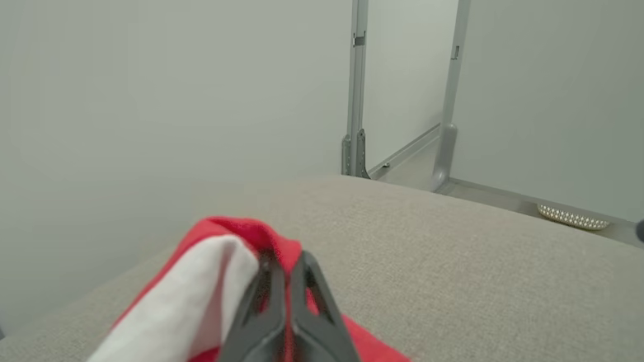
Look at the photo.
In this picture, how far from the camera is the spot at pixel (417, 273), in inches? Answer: approximately 15.3 inches
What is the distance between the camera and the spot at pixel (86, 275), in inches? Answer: approximately 25.3 inches
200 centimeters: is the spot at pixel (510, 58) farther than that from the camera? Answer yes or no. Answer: no
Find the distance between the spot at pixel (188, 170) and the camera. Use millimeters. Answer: approximately 773 millimeters
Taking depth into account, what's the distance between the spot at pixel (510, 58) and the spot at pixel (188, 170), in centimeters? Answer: approximately 82.1 centimeters
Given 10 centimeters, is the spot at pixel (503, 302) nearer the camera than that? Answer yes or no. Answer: no
